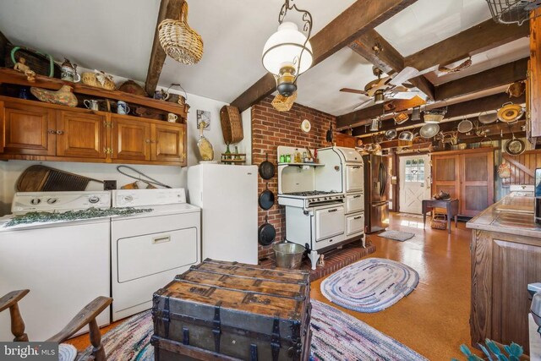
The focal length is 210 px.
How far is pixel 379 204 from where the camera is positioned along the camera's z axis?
4.75m

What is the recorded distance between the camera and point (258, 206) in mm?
3068

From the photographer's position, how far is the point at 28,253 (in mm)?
1530

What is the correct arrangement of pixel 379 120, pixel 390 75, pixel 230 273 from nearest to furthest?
pixel 230 273, pixel 390 75, pixel 379 120

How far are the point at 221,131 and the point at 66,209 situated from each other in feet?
6.51

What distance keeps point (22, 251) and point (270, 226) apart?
96.3 inches

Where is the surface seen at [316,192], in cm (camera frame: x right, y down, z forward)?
(78, 20, 354)

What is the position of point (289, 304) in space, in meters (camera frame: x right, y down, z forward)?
(0.10, 0.66, 1.11)

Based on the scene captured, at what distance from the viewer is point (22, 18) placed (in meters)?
1.62

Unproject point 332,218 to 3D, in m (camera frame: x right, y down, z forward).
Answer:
(0.91, 0.56, 3.05)

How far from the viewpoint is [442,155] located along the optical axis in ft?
20.8

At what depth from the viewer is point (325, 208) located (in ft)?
9.66

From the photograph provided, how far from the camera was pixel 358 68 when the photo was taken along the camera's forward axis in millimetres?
2520

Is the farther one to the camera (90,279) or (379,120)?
(379,120)

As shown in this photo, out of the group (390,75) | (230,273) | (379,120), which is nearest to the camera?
(230,273)

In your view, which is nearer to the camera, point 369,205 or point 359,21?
point 359,21

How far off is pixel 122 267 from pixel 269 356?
1558mm

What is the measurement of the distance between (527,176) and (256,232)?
736 cm

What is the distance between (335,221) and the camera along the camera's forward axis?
10.1ft

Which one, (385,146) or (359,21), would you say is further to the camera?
(385,146)

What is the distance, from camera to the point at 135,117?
2.27m

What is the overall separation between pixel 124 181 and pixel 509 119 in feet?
16.4

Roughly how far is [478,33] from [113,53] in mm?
3405
